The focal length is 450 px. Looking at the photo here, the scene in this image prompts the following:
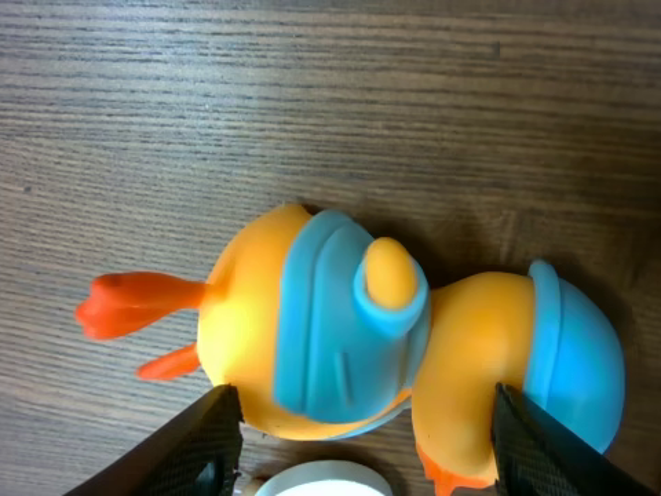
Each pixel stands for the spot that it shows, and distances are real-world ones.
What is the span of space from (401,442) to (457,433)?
2.36 inches

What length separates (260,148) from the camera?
12.9 centimetres

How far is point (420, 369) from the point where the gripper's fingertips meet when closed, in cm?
1.7

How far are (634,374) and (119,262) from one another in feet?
0.54

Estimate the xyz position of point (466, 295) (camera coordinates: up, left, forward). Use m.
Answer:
(-0.011, -0.033, 0.105)

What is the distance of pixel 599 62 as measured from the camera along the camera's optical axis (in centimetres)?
10.8

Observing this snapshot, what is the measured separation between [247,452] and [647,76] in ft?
0.56

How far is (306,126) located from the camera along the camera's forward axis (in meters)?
0.12

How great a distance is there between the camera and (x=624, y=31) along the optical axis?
105mm

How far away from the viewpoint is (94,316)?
3.75 inches

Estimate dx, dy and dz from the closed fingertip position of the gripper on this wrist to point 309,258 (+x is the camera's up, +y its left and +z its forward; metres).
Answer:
(0.032, 0.012, 0.001)

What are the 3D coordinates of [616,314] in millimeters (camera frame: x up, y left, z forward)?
(-20, -85, 125)

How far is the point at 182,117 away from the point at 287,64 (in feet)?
0.11

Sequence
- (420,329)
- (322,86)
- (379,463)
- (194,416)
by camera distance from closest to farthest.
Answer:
1. (194,416)
2. (420,329)
3. (322,86)
4. (379,463)

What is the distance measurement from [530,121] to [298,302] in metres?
0.08

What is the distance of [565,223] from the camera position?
0.395 feet

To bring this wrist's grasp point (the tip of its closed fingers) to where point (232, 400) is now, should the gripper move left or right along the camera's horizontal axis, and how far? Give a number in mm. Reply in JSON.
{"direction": "left", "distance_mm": 27}

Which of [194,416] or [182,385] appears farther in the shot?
[182,385]

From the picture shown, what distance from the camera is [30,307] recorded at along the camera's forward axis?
15.7cm

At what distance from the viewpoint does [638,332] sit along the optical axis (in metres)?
0.13

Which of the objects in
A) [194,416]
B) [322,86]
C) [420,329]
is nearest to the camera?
[194,416]

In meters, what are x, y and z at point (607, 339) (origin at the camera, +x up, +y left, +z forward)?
(-0.021, -0.065, 0.099)

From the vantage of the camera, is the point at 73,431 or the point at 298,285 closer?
the point at 298,285

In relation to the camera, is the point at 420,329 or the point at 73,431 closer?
the point at 420,329

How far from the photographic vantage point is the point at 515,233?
0.405 feet

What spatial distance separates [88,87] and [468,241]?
0.12 meters

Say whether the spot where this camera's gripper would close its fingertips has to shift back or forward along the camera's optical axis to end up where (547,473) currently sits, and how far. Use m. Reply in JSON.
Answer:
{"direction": "back", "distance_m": 0.031}
